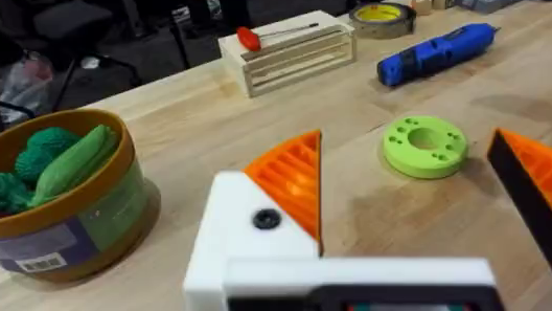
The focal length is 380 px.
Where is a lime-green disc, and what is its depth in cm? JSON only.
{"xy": [426, 148], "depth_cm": 43.2}
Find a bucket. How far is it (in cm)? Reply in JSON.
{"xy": [61, 241], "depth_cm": 29.5}
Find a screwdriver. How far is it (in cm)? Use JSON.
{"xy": [249, 38], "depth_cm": 54.9}
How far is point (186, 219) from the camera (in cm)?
37.8
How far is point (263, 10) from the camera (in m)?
3.141
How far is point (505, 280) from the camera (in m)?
0.302
